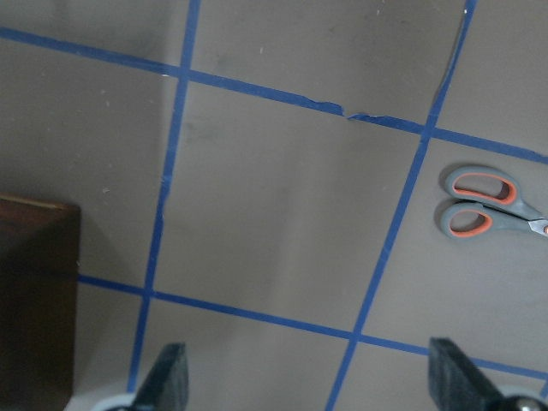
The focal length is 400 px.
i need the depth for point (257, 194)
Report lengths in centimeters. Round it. roughly 40 cm
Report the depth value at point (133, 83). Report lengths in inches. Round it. roughly 15 in
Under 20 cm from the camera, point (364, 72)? no
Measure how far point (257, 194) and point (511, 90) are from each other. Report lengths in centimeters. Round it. roughly 26 cm
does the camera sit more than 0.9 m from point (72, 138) no
